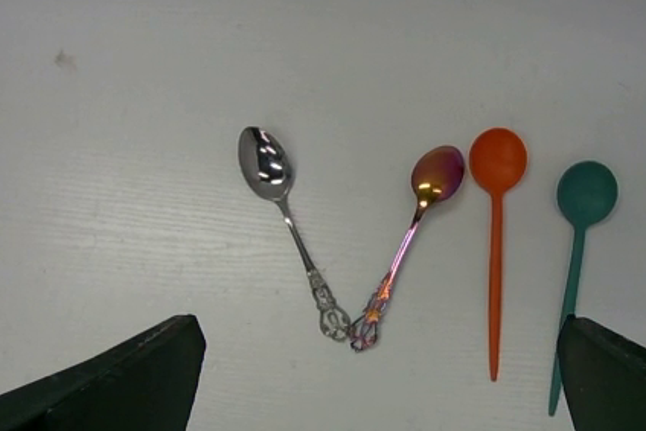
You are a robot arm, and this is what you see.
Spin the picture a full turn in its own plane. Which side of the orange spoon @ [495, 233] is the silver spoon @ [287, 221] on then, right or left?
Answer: Left
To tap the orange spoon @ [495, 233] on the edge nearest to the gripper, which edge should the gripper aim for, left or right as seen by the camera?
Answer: Left
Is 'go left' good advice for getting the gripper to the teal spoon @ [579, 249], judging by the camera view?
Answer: No
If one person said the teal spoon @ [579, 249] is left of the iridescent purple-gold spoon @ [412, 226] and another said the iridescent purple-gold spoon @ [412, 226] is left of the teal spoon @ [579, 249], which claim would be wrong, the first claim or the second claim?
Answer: The first claim
